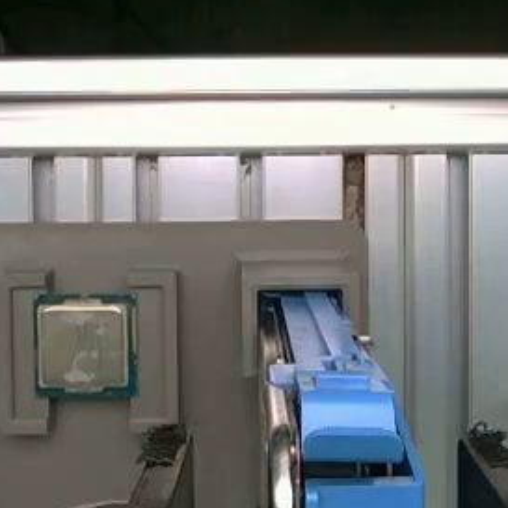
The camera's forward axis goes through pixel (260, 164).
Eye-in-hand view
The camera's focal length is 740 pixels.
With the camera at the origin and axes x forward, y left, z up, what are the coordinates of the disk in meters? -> (0.125, -0.015, -0.054)
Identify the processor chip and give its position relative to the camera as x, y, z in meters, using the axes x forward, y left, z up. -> (0.261, 0.063, -0.064)
